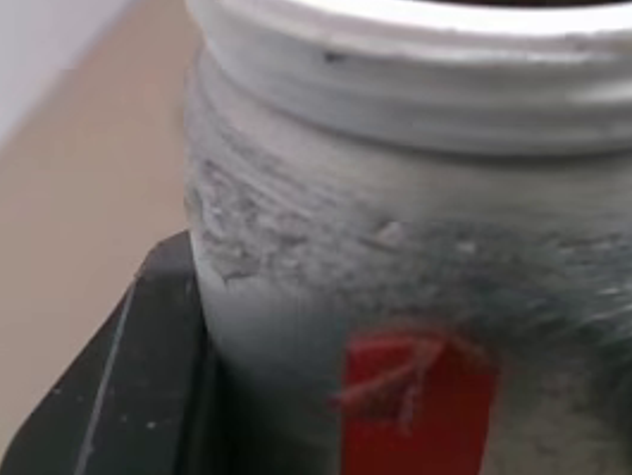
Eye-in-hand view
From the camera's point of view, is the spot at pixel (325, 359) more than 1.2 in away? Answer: Yes.
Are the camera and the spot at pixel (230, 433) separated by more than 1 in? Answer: Yes.
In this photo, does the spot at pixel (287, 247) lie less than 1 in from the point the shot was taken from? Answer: No.
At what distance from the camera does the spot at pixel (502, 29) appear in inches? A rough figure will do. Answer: 2 in.
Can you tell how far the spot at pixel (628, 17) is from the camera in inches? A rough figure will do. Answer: 2 in.
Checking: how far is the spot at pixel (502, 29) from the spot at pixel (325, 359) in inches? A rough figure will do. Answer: 1 in.
